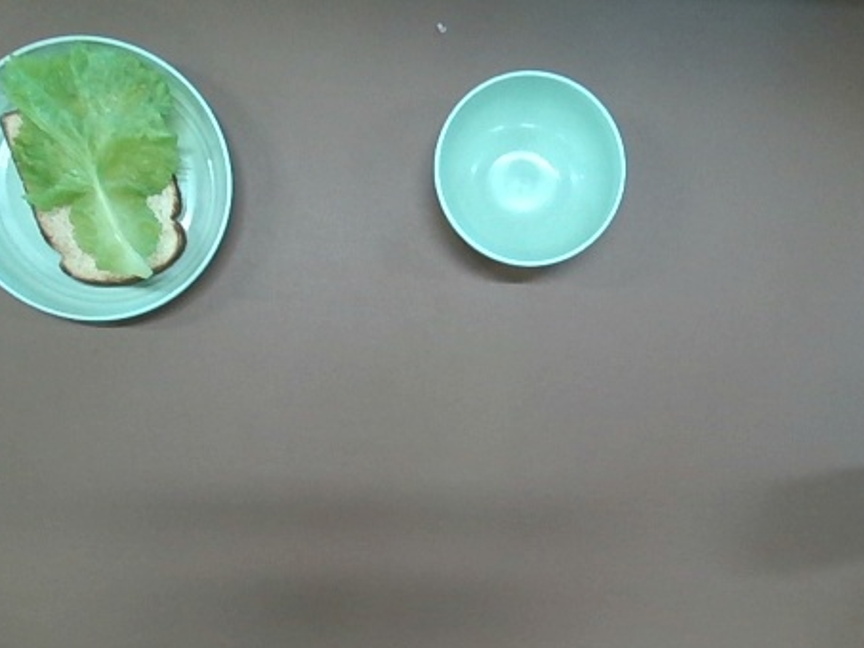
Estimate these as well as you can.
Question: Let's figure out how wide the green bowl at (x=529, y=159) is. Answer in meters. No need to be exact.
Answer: ~0.13 m

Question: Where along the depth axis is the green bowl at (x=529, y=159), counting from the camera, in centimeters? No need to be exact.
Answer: ~55 cm

